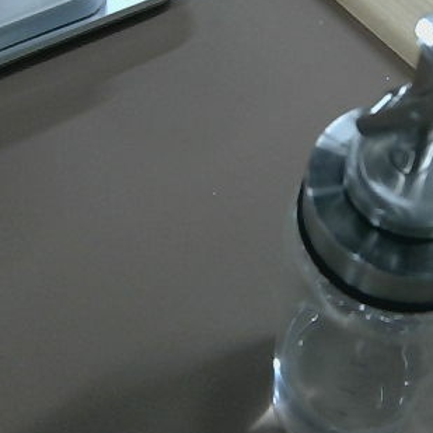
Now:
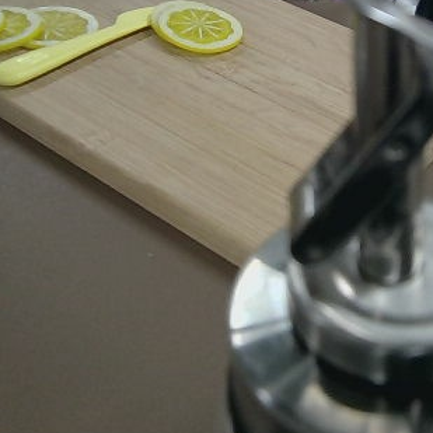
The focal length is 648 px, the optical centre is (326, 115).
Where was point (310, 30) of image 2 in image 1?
out of view
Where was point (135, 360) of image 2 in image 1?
[303, 90]
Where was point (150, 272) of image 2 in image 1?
[319, 34]
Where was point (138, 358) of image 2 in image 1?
[305, 89]
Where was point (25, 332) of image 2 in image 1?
[234, 58]
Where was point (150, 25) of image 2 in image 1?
out of view
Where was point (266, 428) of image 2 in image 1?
moved
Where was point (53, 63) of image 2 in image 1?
out of view
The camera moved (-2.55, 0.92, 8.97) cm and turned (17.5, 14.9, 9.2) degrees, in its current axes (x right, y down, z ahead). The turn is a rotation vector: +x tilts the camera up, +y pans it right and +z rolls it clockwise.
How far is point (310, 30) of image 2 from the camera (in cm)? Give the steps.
Match in image 1: out of view, so can't triangulate
Estimated depth: about 49.5 cm
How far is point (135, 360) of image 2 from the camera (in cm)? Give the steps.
Match in image 1: (303, 90)
Lens distortion: small
Corrected for the turn = (303, 90) rotated by (-17.5, -14.9, -9.2) degrees = (137, 315)
Disparity in y = 315 - 360 = -45 px
Pixels from centre = 315 - 115 = 200 px
Depth = (focal length * move down - pixels from centre * move ahead) / disparity = (648 * 0.92 - 200 * 8.97) / (-45) = (596.16 - 1794) / (-45) = -1197.84 / (-45) = 26.6 cm
